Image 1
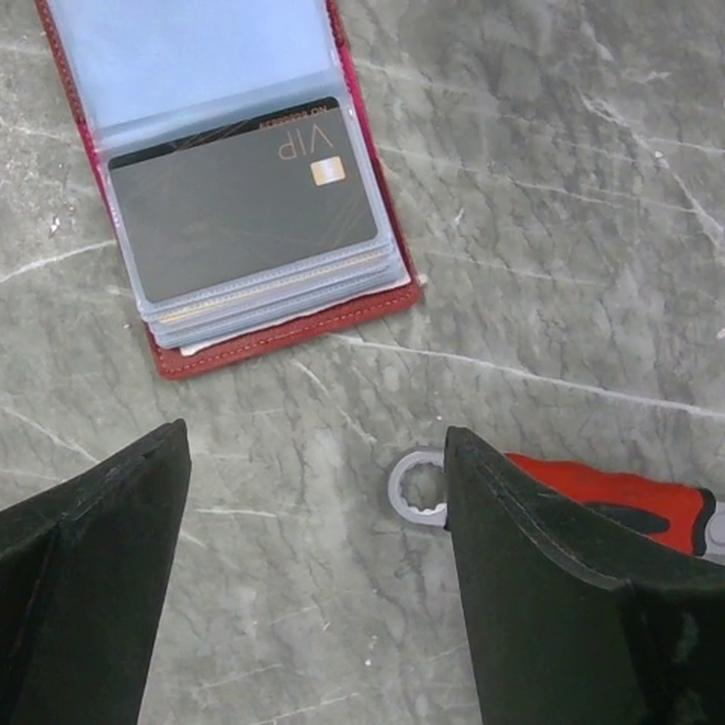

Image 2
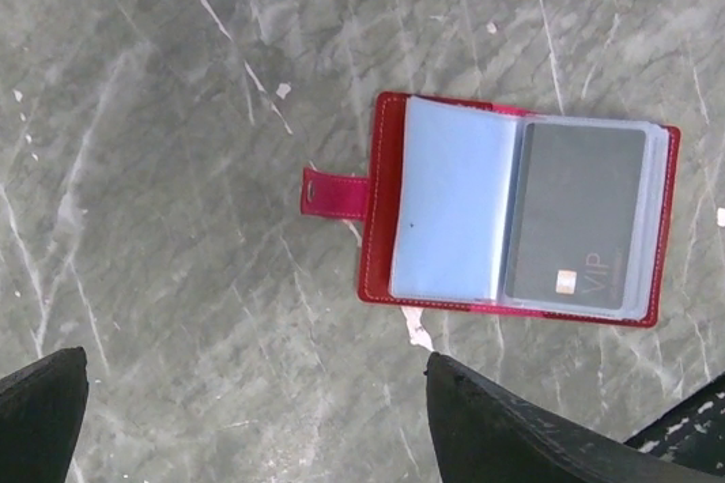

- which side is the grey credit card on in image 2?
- Right
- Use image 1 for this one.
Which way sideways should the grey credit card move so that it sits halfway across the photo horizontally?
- Right
